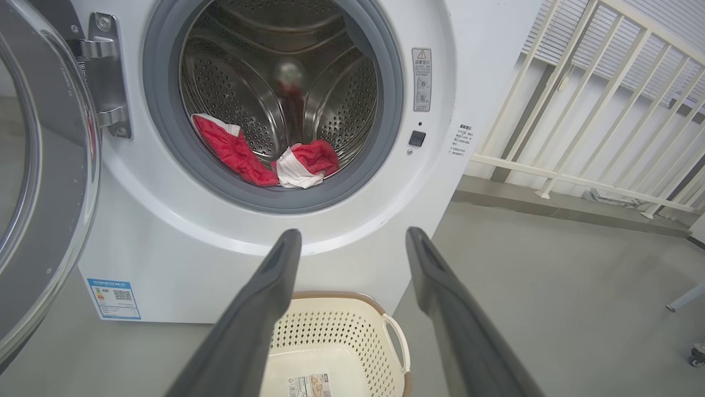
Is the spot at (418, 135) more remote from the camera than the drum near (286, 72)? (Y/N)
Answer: N
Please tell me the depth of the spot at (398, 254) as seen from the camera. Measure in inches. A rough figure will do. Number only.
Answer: 20
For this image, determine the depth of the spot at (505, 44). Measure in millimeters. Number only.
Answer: 350
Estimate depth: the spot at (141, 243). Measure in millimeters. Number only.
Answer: 412
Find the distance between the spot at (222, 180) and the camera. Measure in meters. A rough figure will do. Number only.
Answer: 0.41
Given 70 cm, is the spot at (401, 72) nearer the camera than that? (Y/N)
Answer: Y
